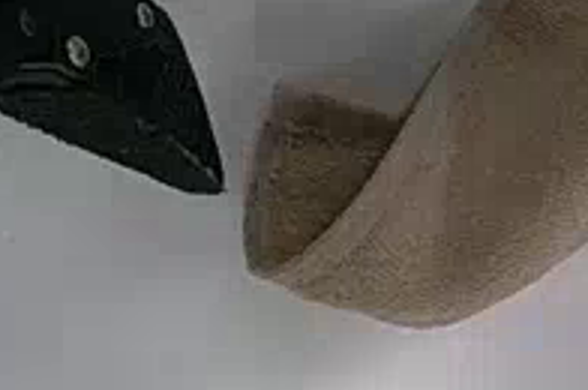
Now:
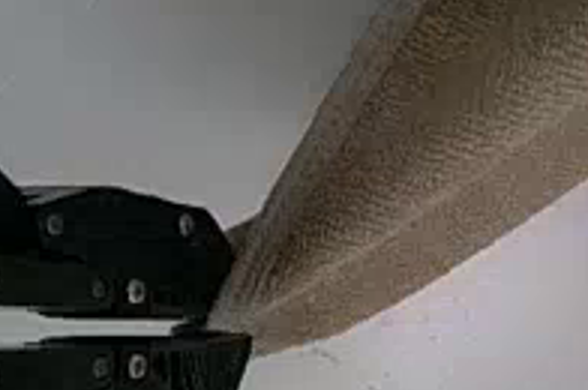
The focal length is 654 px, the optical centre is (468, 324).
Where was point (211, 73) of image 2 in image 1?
out of view
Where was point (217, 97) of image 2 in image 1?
out of view
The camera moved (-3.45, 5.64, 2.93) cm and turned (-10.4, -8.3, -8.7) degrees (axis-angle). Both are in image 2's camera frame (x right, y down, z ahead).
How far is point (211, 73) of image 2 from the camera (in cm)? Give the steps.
Same point in image 1: out of view, so can't triangulate
Estimated depth ≈ 23.1 cm
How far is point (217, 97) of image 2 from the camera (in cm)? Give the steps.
Same point in image 1: out of view, so can't triangulate
Estimated depth ≈ 23.7 cm
